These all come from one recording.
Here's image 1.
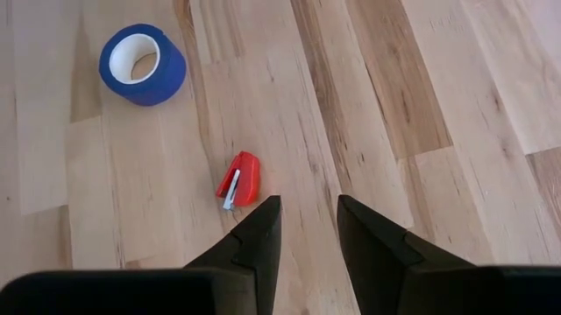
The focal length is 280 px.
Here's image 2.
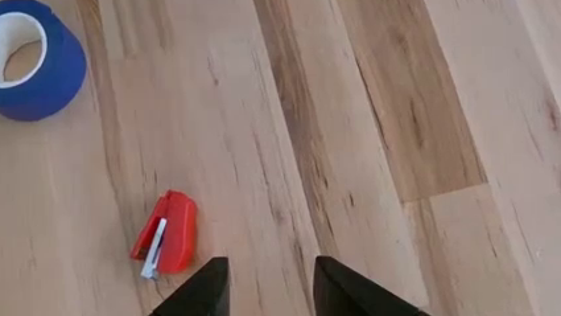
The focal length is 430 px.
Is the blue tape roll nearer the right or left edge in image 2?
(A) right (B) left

(B)

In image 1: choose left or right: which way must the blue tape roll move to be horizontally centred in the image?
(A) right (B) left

(A)

